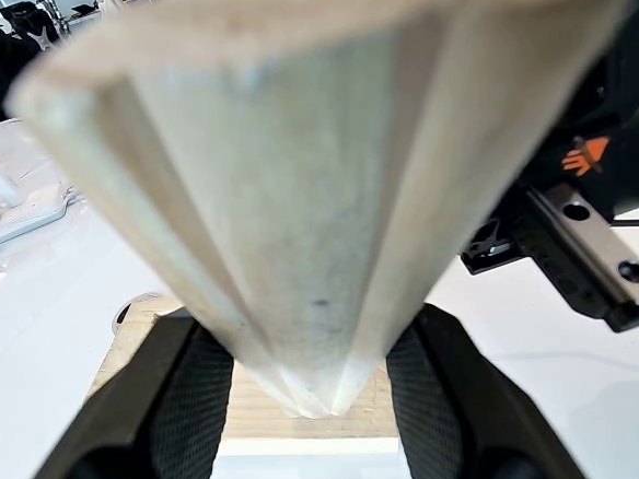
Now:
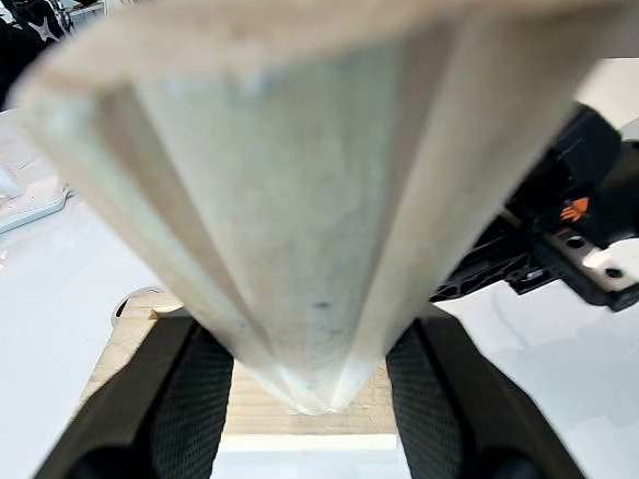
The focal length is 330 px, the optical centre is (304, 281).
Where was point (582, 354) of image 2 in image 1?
[584, 353]
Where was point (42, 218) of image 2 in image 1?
[43, 226]
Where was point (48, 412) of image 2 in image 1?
[51, 420]
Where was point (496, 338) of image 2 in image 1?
[496, 338]
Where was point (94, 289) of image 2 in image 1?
[95, 295]
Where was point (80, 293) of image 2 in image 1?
[81, 300]
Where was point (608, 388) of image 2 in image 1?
[611, 387]
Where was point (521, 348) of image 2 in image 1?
[522, 347]
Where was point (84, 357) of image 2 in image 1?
[86, 363]
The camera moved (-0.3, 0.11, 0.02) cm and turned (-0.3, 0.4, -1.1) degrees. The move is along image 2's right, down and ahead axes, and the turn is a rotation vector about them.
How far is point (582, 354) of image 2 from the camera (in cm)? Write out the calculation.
In image 1: (584, 353)
Lens distortion: small
Corrected for the turn = (584, 353) rotated by (0.3, -0.4, 1.1) degrees = (578, 356)
Disparity in x = 578 - 582 = -4 px, too small to triangulate
Estimated depth ≈ 23.1 cm
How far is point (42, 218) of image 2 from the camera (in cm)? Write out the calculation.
In image 1: (43, 226)
Lens distortion: small
Corrected for the turn = (43, 226) rotated by (0.3, -0.4, 1.1) degrees = (40, 219)
Disparity in x = 40 - 42 = -2 px, too small to triangulate
Estimated depth ≈ 50.5 cm
